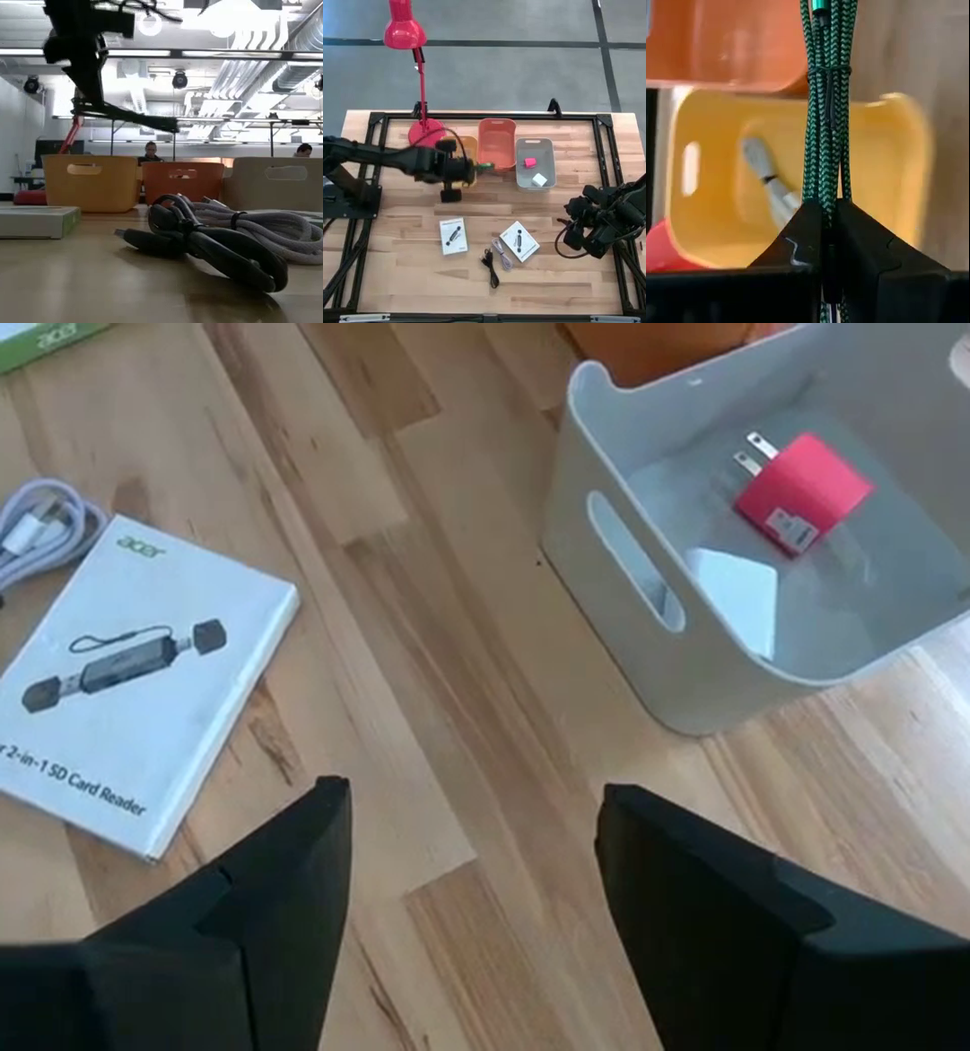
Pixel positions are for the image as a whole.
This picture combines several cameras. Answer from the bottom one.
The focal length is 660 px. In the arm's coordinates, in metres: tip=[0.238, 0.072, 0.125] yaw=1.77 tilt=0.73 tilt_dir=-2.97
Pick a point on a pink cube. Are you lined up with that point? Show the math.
Pink cube: pixel (802, 495)
Spot straight below the gripper: (436, 882)
Offset right in the picture ≈ 0.158 m
Offset up in the picture ≈ 0.159 m
Picture right, in the arm's axes = (cos(yaw), sin(yaw)) = (cos(1.77), sin(1.77)) = (-0.198, 0.980)
Picture up, in the arm's axes = (-sin(yaw), cos(yaw)) = (-0.980, -0.198)
Move = offset right * picture right + offset up * picture up = 0.158 * (-0.198, 0.980) + 0.159 * (-0.980, -0.198) = (-0.187, 0.123) m
New position = tip + move = (0.238, 0.072) + (-0.187, 0.123) = (0.051, 0.195) m
Length of the move = sqrt((-0.187)^2 + 0.123^2) = 0.224 m
Lined up (within 0.02 m)? 0.224 >= 0.02, so no
